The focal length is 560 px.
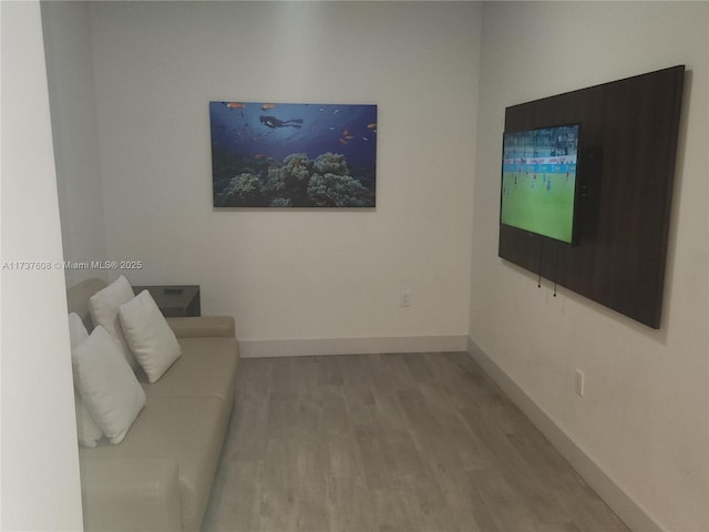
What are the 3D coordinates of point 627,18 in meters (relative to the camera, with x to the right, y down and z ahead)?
(1.18, -1.07, 2.40)

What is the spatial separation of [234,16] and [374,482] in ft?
10.7

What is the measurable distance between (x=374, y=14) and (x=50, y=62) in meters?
2.21

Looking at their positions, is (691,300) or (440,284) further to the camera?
(440,284)

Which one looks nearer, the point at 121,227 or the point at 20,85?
the point at 20,85

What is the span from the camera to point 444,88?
4.27m

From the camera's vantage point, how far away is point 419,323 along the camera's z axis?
181 inches

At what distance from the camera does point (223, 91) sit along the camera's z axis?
4.07m

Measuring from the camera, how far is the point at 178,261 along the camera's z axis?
4.25 m

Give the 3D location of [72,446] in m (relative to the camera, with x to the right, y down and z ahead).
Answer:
(-0.62, 0.40, 1.22)

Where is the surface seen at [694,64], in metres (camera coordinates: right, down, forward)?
(1.23, -0.73, 2.01)

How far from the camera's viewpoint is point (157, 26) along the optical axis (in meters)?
3.95

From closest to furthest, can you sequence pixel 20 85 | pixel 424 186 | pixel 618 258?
pixel 20 85, pixel 618 258, pixel 424 186

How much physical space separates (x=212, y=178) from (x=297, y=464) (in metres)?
2.25

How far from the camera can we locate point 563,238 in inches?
110

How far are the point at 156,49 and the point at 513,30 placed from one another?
2475 mm

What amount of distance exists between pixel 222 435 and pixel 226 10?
2.96m

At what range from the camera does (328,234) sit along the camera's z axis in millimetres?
4355

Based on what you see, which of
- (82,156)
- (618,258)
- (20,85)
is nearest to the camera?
(20,85)

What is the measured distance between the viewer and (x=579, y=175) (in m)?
2.60

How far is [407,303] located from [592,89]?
7.67 feet

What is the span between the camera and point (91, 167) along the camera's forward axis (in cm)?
389
